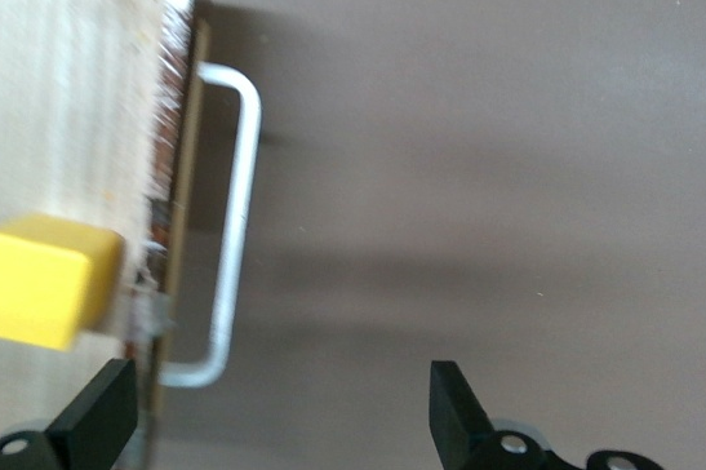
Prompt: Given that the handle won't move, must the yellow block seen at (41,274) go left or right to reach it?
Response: right

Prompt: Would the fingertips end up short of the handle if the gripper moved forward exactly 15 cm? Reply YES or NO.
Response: NO

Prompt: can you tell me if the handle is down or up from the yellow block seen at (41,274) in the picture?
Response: down

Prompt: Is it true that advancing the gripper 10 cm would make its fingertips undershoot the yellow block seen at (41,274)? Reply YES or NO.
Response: NO

